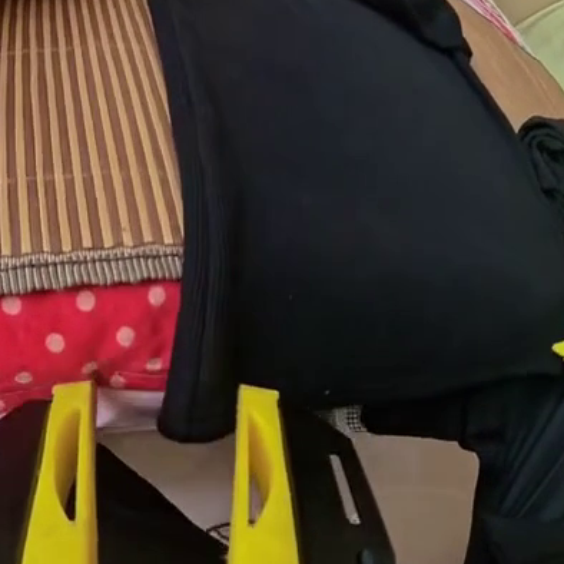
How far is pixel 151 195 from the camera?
0.554 ft

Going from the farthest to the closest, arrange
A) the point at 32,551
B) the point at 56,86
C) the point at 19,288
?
1. the point at 56,86
2. the point at 19,288
3. the point at 32,551

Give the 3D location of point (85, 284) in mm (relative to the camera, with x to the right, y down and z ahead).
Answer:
(-73, -2, 141)

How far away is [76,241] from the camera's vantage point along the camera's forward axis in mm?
143

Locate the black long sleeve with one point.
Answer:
(361, 168)

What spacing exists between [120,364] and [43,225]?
6.4cm

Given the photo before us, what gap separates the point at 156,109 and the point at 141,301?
0.106 meters

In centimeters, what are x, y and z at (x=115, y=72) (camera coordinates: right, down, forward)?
(-8.0, -11.8, 19.6)

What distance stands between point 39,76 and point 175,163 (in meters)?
0.090

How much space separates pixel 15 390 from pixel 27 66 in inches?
6.71

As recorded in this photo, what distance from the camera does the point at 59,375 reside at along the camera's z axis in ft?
0.446

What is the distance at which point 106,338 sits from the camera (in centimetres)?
14.6

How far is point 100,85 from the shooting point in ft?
0.616

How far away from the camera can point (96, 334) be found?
0.472 ft

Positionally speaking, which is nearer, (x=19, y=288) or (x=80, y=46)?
(x=19, y=288)

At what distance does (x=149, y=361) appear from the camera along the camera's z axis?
15.8cm

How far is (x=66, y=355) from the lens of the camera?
13.7 cm

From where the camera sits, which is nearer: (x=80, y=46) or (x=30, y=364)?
(x=30, y=364)
